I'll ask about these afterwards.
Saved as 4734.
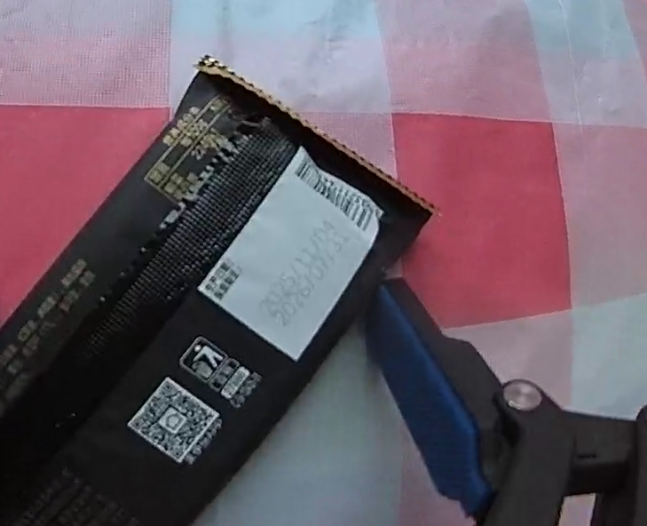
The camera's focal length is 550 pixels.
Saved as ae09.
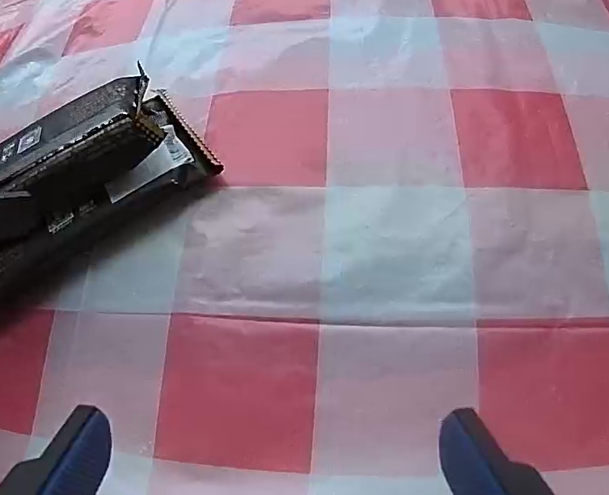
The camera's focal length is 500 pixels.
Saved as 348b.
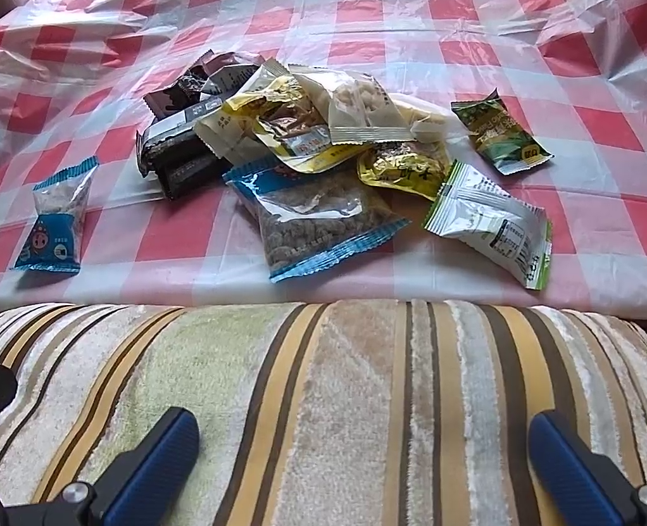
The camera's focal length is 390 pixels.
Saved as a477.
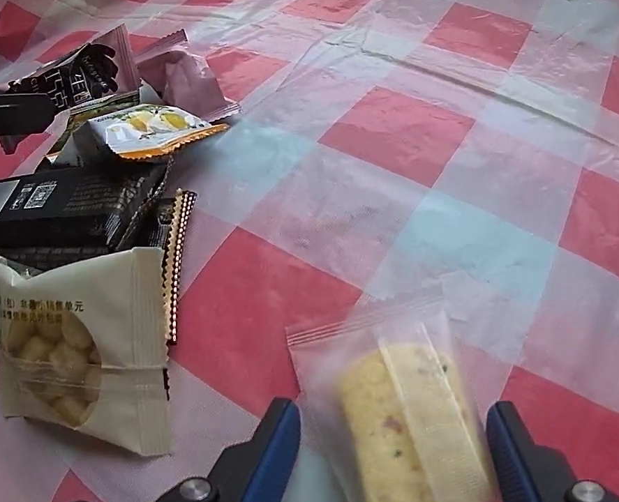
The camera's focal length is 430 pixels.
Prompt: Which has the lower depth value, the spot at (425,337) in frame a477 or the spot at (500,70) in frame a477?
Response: Pretty sure it's the spot at (425,337) in frame a477.

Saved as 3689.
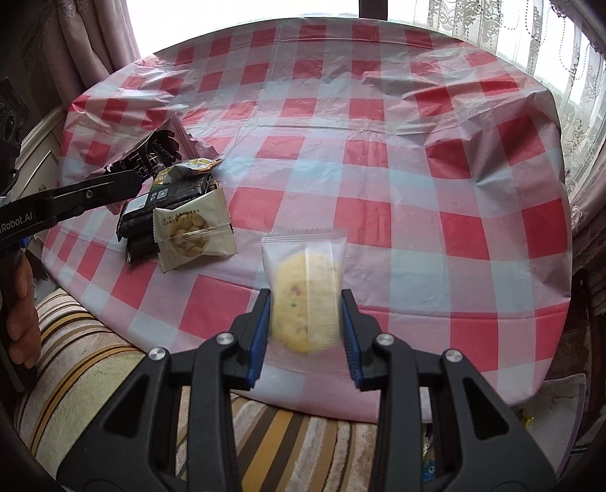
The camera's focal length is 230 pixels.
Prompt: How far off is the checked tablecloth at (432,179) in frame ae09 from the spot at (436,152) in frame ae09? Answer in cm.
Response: It comes to 1.4 centimetres.

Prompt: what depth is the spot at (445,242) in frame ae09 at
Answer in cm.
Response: 18.3 centimetres, roughly.

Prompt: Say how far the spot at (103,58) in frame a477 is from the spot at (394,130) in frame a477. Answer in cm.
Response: Roughly 14.9 centimetres.

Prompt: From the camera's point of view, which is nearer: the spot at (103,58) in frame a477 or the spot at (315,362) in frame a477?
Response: The spot at (315,362) in frame a477.

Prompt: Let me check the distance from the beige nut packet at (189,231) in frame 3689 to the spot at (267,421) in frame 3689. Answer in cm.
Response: Looks like 17.0 centimetres.

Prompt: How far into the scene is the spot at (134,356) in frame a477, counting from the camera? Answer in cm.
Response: Looks like 12.1 centimetres.

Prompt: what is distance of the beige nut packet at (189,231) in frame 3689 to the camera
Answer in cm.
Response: Its depth is about 19.6 centimetres.

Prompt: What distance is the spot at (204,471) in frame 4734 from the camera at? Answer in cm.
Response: The spot at (204,471) in frame 4734 sits about 10.4 centimetres away.

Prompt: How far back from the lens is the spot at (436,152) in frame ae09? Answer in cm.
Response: It's 20.1 centimetres away.

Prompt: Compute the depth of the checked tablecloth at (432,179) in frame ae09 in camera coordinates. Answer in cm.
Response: 19.6 centimetres, roughly.

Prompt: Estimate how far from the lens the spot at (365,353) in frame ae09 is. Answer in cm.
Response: Looks like 16.8 centimetres.

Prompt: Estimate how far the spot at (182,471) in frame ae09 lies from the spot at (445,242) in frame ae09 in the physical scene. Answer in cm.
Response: About 12.7 centimetres, straight-line.

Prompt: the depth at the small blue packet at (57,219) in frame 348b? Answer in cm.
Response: 24.3 centimetres from the camera.

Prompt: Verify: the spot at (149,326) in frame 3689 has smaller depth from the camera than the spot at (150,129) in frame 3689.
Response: Yes

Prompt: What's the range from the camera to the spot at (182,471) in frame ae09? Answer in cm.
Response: That's 15.6 centimetres.

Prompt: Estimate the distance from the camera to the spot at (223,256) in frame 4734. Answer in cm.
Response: Looks like 10.4 centimetres.

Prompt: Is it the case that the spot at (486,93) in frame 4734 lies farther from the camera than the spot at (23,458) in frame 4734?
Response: Yes

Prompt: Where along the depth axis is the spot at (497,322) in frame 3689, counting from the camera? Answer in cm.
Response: Roughly 14.7 centimetres.

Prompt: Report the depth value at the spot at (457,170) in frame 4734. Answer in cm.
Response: Looks like 14.1 centimetres.

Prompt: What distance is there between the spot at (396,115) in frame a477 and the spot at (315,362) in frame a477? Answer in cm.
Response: Around 12.5 centimetres.

